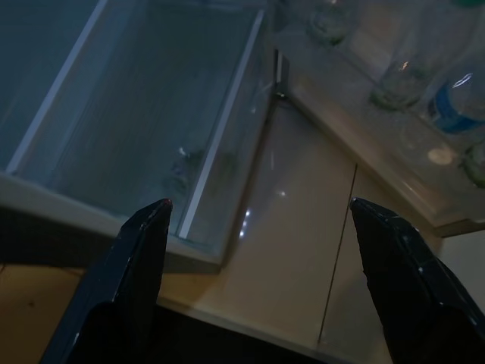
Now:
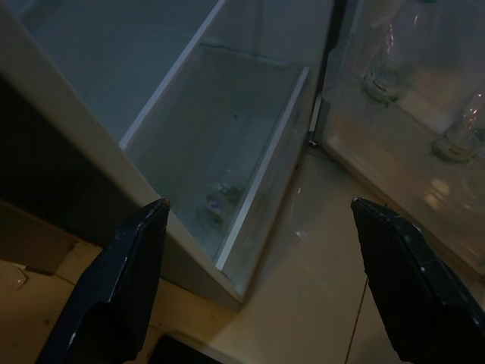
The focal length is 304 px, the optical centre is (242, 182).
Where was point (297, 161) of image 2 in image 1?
[266, 115]
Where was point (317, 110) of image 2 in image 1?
[281, 58]
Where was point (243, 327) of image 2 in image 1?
[226, 287]
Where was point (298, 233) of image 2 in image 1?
[272, 189]
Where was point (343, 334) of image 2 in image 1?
[322, 283]
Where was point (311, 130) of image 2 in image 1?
[278, 80]
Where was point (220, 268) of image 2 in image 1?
[185, 236]
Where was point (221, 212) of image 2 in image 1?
[190, 178]
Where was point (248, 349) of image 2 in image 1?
[233, 306]
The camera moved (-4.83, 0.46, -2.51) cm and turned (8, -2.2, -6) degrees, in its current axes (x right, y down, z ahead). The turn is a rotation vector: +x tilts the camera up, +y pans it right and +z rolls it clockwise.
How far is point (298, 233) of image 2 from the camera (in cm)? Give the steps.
In image 1: (272, 189)
Lens distortion: small
Corrected for the turn = (272, 189) rotated by (-8, 2.2, 6) degrees = (281, 236)
Shift in x = 281 - 298 = -17 px
Pixels from centre = 281 - 242 = 39 px
Depth = (focal length * move right - pixels from centre * move ahead) / shift = (304 * (-4.83) - 39 * (-2.51)) / (-17) = (-1468.32 - (-97.89)) / (-17) = -1370.43 / (-17) = 80.6 cm
